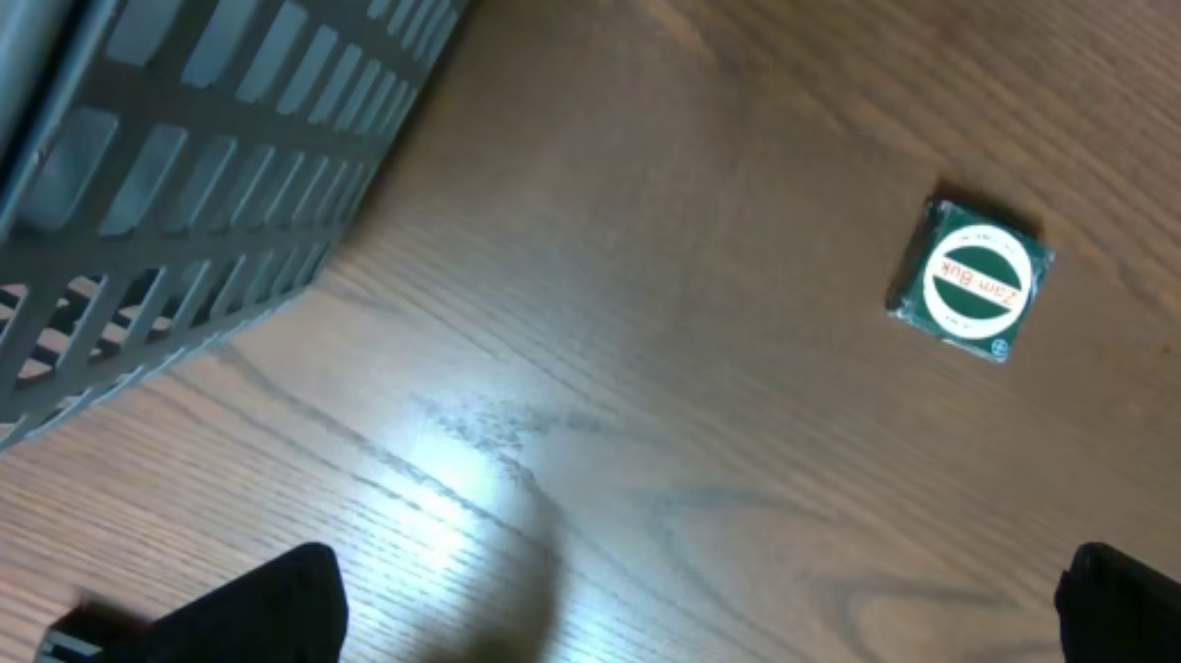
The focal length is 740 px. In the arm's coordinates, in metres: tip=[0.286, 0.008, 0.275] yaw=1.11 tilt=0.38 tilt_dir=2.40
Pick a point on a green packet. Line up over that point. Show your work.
Green packet: pixel (970, 279)
Spot straight below the gripper: (631, 342)
Error right in the picture ≈ 0.163 m
Error up in the picture ≈ 0.035 m
Picture right, in the arm's axes = (cos(yaw), sin(yaw)) = (cos(1.11), sin(1.11)) = (0.445, 0.896)
Picture up, in the arm's axes = (-sin(yaw), cos(yaw)) = (-0.896, 0.445)
Move = error right × picture right + error up × picture up = 0.163 × (0.445, 0.896) + 0.035 × (-0.896, 0.445) = (0.041, 0.162) m
Target = tip + move = (0.286, 0.008) + (0.041, 0.162) = (0.327, 0.170) m
Distance to move = √(0.041² + 0.162²) = 0.167 m
Lined up to begin with (within 0.02 m)? 0.167 ≥ 0.02, so no
